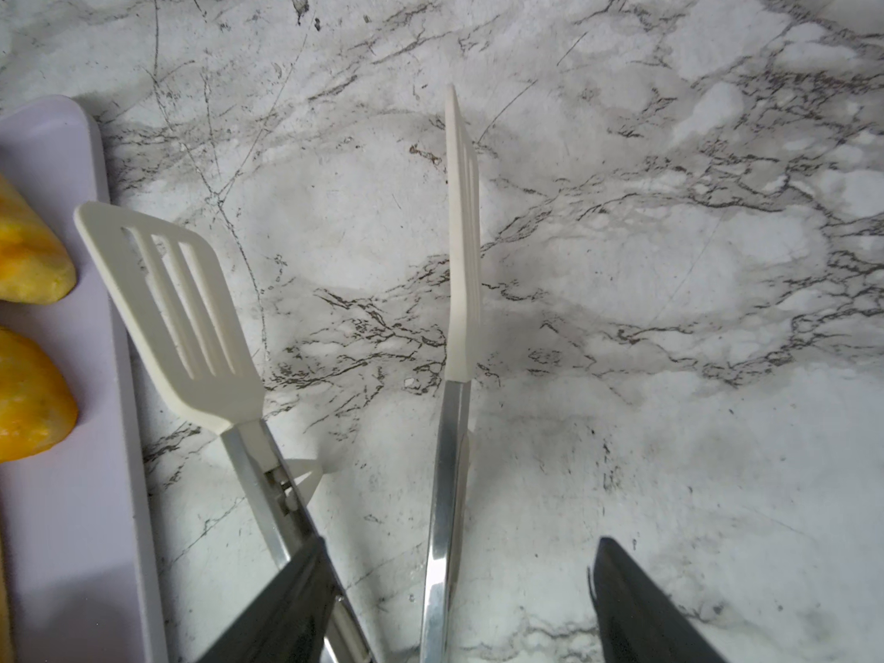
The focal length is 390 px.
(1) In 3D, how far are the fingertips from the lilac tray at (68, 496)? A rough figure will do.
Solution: about 8 inches
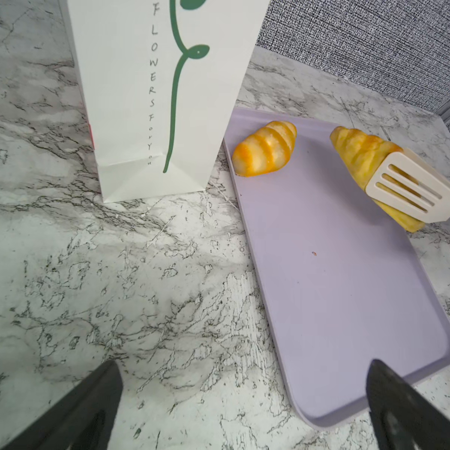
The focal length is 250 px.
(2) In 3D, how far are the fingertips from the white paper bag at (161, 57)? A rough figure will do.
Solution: about 7 inches
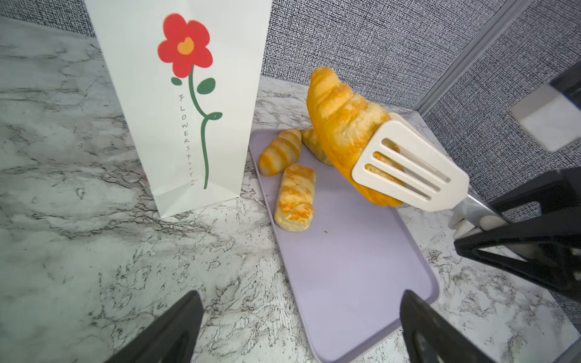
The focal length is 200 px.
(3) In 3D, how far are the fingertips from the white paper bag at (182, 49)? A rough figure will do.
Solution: about 7 inches
